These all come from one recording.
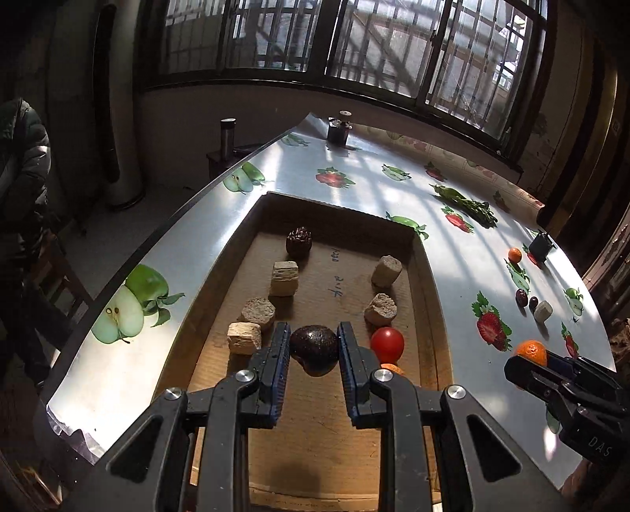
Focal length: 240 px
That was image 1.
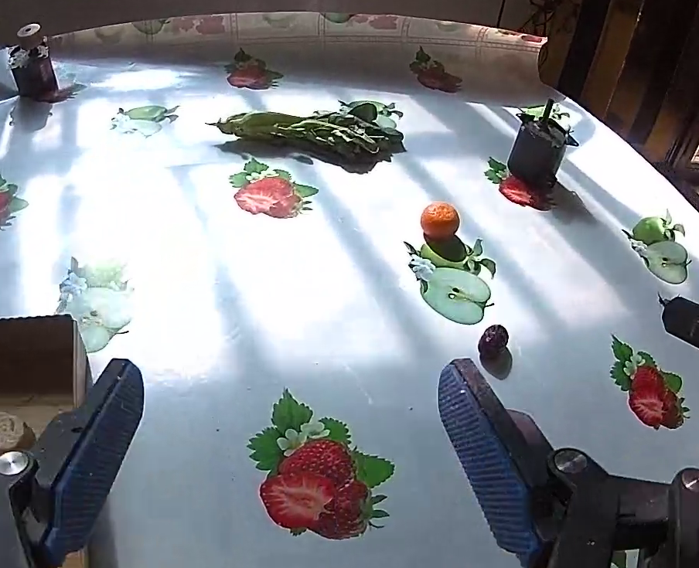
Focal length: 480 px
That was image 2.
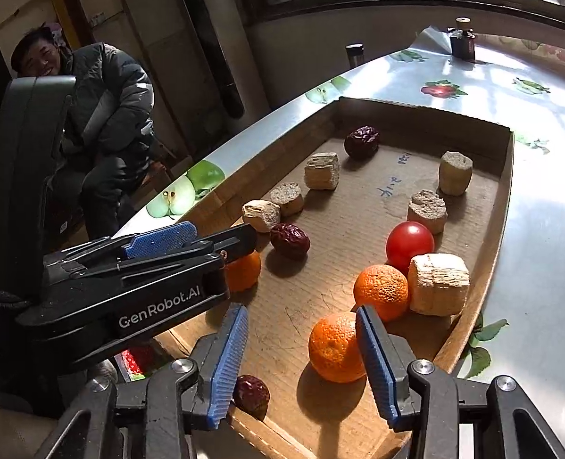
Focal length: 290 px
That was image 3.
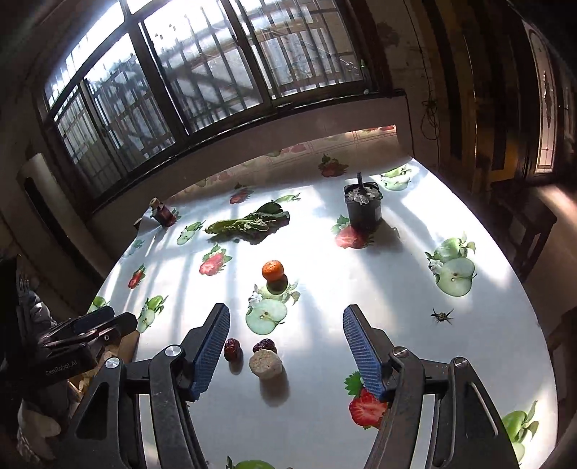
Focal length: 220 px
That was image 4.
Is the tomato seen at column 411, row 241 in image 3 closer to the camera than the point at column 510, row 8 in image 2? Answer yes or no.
Yes

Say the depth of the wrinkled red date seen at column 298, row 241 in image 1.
Roughly 0.250 meters

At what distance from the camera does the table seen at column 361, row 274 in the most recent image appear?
Roughly 0.286 meters

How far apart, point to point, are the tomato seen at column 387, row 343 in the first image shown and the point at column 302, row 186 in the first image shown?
Roughly 0.296 meters

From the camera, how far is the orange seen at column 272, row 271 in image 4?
Roughly 0.317 meters

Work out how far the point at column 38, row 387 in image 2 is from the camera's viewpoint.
Roughly 0.241 meters

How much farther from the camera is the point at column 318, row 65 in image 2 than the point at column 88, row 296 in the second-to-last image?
0.519 meters

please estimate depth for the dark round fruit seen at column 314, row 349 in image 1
Roughly 0.108 meters

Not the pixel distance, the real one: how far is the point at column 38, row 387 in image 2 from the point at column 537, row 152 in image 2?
Roughly 0.483 meters

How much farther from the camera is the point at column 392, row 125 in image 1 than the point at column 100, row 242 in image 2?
0.749 meters

